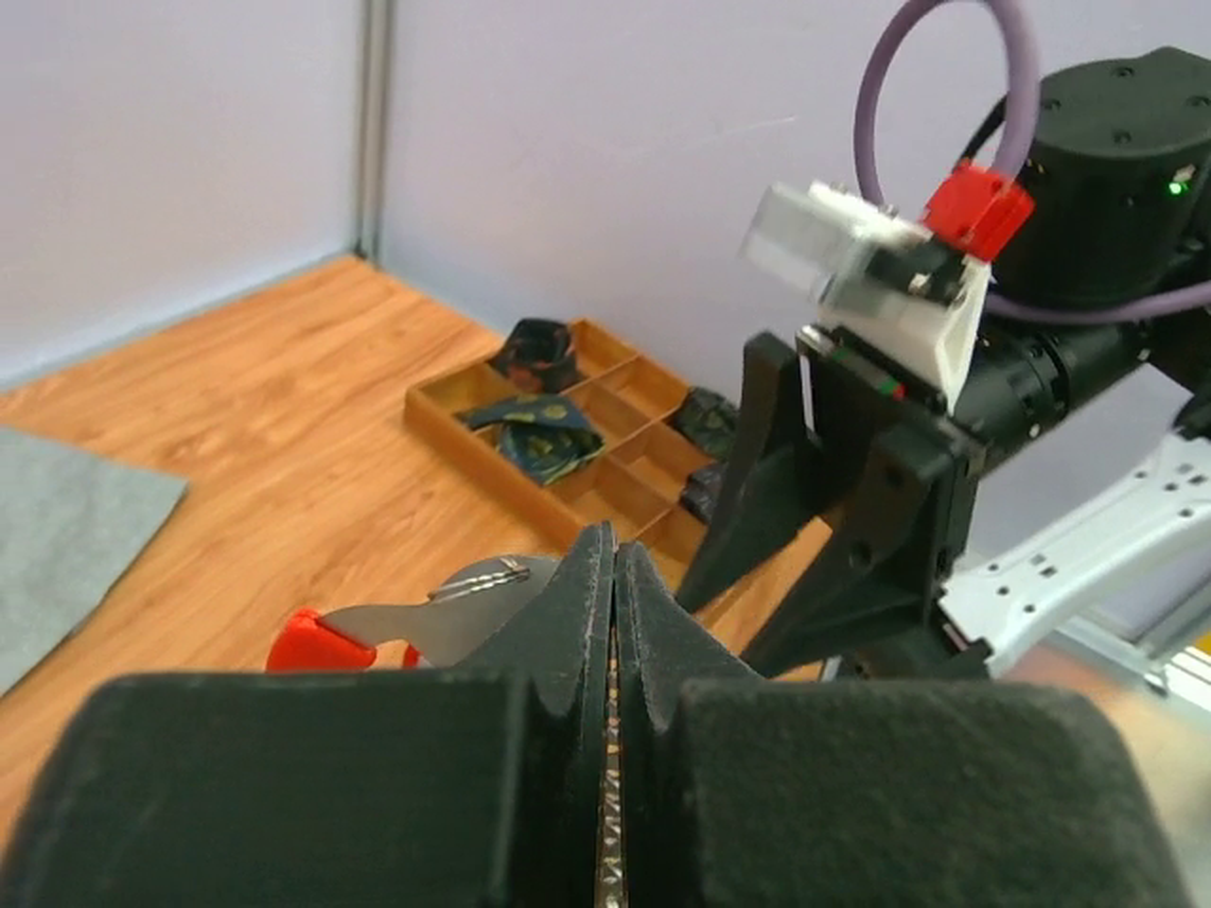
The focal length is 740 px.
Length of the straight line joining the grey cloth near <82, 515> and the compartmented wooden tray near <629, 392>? Roughly 51.9 cm in a straight line.
